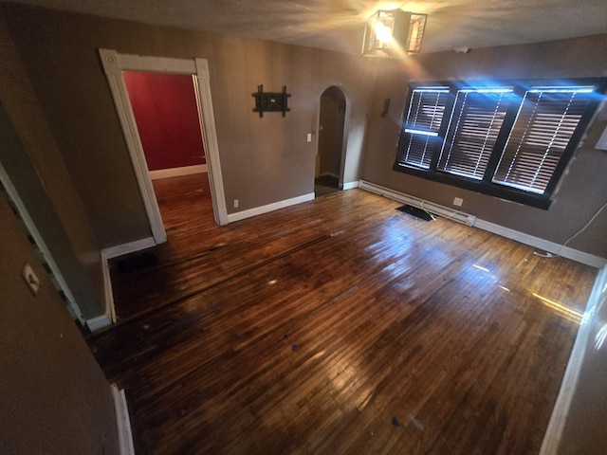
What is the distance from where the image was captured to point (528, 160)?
3.10m

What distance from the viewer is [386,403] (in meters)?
1.57

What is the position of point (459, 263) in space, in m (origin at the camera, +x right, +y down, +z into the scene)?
(1.88, 0.43, 2.91)

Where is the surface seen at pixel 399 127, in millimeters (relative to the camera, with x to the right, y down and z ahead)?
(1707, -1774, 4277)

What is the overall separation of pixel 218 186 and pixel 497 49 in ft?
13.0

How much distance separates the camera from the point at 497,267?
9.34 feet

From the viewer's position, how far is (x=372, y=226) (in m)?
3.69

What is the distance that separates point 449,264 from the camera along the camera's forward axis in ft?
9.42

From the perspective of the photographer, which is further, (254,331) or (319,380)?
(254,331)

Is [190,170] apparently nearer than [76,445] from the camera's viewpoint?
No

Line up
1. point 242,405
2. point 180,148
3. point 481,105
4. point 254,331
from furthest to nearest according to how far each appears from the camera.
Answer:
point 180,148
point 481,105
point 254,331
point 242,405

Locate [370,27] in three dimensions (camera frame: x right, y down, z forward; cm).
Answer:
(53, -159, 191)

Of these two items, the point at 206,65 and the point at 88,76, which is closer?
the point at 88,76

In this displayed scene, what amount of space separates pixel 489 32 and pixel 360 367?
3.41 m

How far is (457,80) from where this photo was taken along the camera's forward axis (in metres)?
3.42

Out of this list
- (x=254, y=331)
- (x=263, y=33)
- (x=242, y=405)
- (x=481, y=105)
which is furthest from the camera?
(x=481, y=105)

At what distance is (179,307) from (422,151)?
4.24 metres

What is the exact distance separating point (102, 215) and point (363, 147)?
436cm

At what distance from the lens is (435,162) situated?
396 centimetres

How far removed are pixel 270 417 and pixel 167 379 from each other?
762 millimetres

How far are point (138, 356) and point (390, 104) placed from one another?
4875mm

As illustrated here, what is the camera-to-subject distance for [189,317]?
212 cm

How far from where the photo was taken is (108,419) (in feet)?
4.14
